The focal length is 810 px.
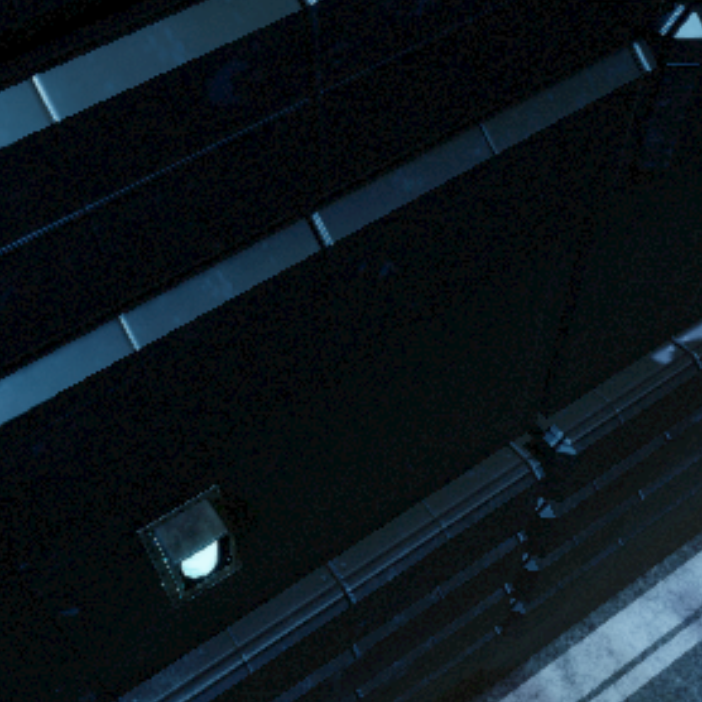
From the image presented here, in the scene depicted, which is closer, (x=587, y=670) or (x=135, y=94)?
(x=135, y=94)

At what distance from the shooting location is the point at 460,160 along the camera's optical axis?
302cm

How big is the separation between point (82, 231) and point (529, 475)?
433cm

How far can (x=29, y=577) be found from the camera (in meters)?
3.41

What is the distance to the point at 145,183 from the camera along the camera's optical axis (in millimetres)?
2118

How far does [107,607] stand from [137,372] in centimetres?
187

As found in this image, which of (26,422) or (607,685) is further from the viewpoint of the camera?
(607,685)

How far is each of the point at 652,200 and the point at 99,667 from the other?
3847 mm

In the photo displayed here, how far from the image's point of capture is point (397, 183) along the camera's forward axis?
9.57 feet

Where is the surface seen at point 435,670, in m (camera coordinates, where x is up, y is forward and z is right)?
(-2.70, 7.69, 0.63)

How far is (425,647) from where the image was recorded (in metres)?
7.10

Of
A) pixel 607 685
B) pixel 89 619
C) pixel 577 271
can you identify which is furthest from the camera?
pixel 607 685

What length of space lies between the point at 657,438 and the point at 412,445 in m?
3.00

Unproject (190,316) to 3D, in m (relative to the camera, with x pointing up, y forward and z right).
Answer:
(0.11, 2.62, -0.54)

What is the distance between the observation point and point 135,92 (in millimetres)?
1904

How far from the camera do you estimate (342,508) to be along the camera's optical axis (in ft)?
16.0

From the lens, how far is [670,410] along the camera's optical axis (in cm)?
661

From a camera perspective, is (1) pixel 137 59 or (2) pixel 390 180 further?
(2) pixel 390 180

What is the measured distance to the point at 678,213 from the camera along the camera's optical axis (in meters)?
4.95

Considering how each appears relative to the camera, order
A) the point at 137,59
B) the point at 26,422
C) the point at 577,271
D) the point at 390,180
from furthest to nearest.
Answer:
the point at 577,271 > the point at 390,180 > the point at 26,422 > the point at 137,59

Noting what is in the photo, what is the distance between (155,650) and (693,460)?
17.7 feet

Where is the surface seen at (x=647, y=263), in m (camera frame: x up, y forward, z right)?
(0.55, 5.17, 1.66)

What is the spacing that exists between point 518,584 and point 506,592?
44cm
